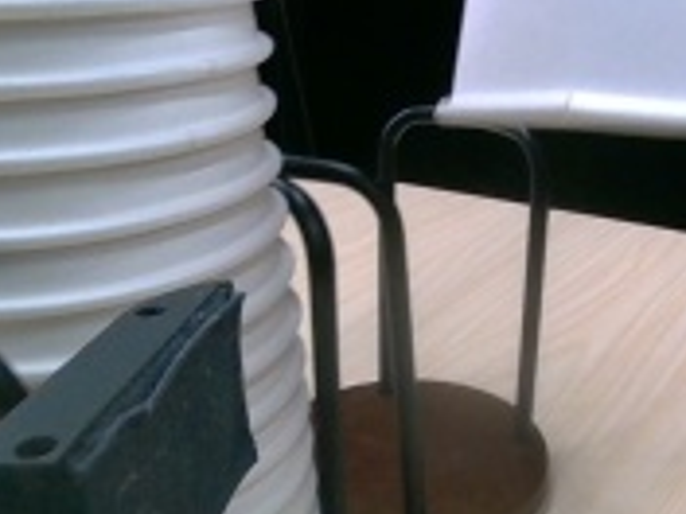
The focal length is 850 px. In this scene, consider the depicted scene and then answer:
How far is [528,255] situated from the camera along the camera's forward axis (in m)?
0.29

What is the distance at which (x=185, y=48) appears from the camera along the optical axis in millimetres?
155

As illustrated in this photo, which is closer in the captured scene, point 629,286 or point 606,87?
point 606,87

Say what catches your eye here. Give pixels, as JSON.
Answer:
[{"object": "holder", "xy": [438, 465]}]

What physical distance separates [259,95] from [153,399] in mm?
110

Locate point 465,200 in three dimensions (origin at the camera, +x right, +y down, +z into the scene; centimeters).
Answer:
(9.3, -4.2, 62.2)

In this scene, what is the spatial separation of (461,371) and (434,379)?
37 millimetres

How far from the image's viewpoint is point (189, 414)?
8.7 centimetres

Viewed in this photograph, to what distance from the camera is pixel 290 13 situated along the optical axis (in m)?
1.82

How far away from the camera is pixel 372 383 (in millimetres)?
354

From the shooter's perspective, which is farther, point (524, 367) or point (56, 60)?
point (524, 367)

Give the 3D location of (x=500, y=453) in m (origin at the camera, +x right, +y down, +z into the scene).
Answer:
(0.058, 0.071, 0.300)

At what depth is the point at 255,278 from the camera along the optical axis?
18.1 cm

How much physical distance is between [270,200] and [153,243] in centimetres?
3.4

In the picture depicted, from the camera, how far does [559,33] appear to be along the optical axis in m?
0.13

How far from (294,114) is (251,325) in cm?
175.8

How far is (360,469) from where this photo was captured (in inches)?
11.74
